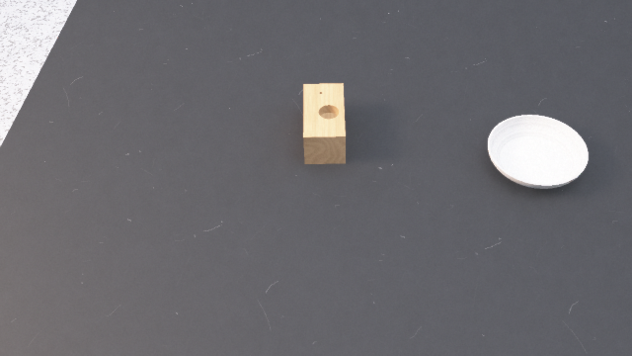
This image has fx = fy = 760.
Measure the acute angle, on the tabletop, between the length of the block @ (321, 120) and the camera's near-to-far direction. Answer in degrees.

1 deg.

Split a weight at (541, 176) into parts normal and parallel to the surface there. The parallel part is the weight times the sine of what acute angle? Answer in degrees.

0 deg.

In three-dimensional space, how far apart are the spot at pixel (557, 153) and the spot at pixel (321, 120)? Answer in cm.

30.3 centimetres.

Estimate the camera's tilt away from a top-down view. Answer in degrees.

42 deg.

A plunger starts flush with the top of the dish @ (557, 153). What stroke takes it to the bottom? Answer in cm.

2.1 centimetres.

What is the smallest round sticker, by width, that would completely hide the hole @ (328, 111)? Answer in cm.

2.6 centimetres.

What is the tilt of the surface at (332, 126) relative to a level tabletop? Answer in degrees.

0 deg.

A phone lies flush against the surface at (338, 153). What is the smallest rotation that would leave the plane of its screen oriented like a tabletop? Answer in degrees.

90 deg.

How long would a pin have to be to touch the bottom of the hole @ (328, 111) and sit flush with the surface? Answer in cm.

1.3 centimetres.

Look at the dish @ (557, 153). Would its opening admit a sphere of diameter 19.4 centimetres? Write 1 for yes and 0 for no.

0

